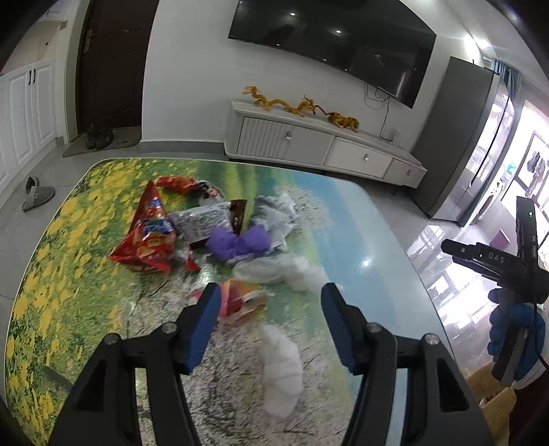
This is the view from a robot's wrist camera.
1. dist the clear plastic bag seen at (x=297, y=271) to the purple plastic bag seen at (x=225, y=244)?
approx 7.7 centimeters
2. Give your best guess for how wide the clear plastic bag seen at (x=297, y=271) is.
I'd put it at 2.9 centimeters.
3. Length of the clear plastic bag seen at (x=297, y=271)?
I'd say 8.7 centimeters.
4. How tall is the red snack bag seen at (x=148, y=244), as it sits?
It stands 6.8 centimeters high.
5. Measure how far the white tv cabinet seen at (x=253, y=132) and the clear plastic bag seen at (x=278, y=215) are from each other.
98.0 centimeters or so.
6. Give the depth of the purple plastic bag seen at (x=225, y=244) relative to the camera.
I'd say 21.0 centimeters.
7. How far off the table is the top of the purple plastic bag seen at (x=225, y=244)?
It reaches 3.7 centimeters.
